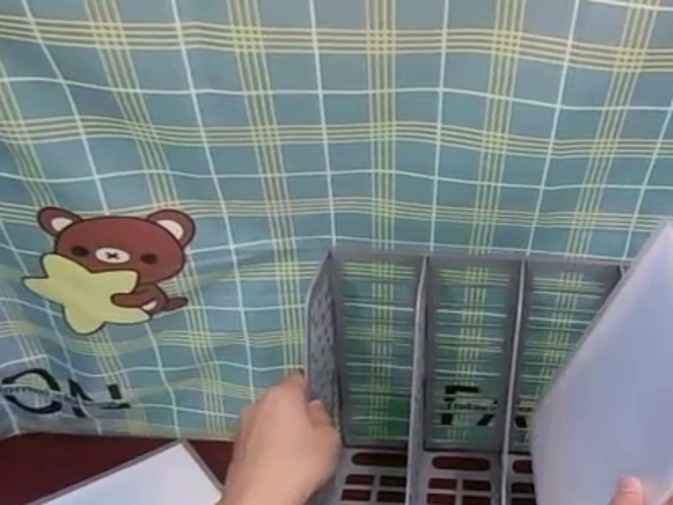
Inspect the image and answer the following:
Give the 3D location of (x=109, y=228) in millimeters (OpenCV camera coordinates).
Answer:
(-162, -18, 609)

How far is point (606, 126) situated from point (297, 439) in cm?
31.4

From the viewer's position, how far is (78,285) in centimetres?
65.1

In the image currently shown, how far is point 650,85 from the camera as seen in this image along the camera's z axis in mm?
483

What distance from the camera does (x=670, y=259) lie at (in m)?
0.467

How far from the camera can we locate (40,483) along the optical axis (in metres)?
0.880

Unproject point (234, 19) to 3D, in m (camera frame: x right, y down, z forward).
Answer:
(-0.057, -0.151, 0.482)

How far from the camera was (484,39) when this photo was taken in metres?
0.482

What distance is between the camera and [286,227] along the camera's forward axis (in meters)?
0.628

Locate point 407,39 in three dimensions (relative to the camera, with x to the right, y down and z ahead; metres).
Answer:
(0.045, -0.145, 0.485)

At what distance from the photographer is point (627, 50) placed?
0.465 metres

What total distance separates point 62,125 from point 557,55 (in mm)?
324

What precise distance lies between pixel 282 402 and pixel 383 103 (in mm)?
239

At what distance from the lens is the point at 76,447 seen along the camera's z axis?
0.867 meters

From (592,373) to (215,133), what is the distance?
12.68 inches

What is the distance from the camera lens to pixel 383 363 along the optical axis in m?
0.722
